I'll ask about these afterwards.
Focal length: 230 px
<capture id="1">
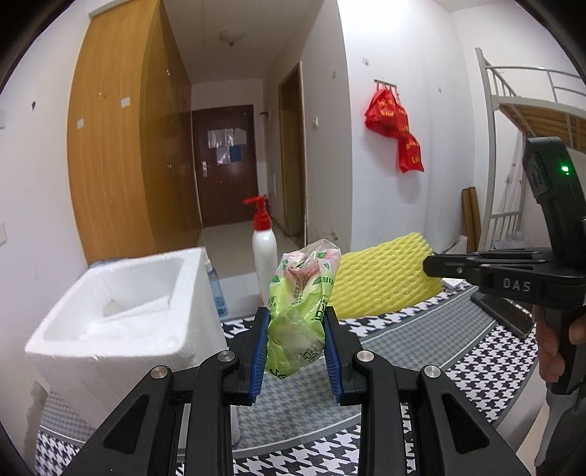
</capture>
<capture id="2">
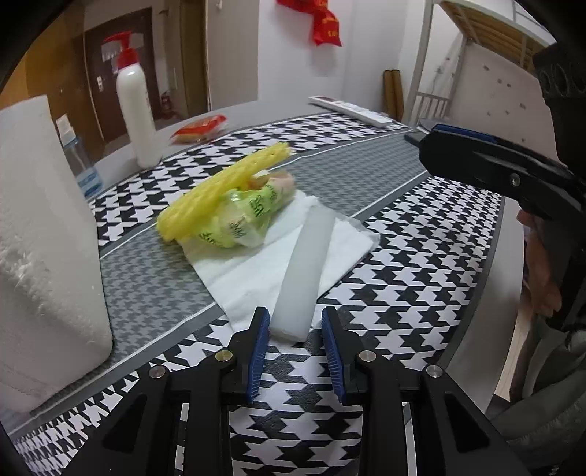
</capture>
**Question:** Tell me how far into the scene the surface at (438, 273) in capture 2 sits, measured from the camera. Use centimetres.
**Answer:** 15.8

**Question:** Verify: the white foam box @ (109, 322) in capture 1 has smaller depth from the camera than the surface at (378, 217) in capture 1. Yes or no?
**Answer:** Yes

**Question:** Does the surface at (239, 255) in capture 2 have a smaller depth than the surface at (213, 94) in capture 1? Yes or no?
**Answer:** Yes

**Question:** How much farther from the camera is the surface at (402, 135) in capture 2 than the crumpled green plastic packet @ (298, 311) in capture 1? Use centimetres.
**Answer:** 24.4

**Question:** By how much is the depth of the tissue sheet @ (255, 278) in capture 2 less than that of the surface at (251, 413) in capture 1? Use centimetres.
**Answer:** 6.8

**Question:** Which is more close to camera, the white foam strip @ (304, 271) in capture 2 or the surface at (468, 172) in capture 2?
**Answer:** surface at (468, 172) in capture 2

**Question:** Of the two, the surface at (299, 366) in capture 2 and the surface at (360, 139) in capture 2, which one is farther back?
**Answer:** surface at (360, 139) in capture 2

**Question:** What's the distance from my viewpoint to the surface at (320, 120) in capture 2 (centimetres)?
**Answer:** 34.6

